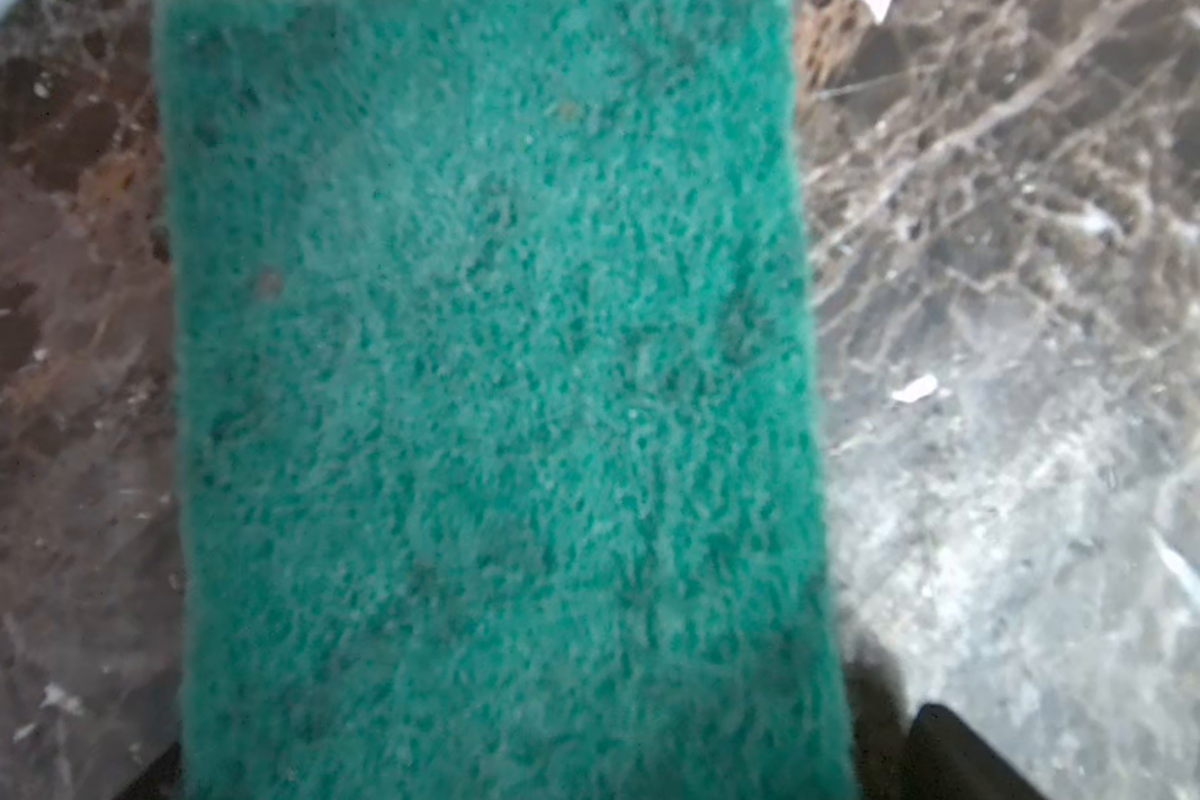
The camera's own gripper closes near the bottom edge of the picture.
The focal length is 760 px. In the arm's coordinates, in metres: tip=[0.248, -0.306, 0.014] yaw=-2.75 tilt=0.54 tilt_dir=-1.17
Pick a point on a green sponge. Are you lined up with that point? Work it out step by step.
Green sponge: at (520, 790)
Spot straight below the gripper: (563, 753)
Gap right in the image ≈ -0.004 m
Gap up in the image ≈ 0.004 m
Image right, in the arm's axes = (cos(yaw), sin(yaw)) = (cos(-2.75), sin(-2.75)) = (-0.924, -0.382)
Image up, in the arm's axes = (-sin(yaw), cos(yaw)) = (0.382, -0.924)
Move = gap right × image right + gap up × image up = -0.004 × (-0.924, -0.382) + 0.004 × (0.382, -0.924) = (0.005, -0.002) m
Target = tip + move = (0.248, -0.306) + (0.005, -0.002) = (0.253, -0.308) m
Distance to move = √(0.005² + (-0.002)²) = 0.005 m
Lined up (within 0.02 m)? 0.005 < 0.02, so yes
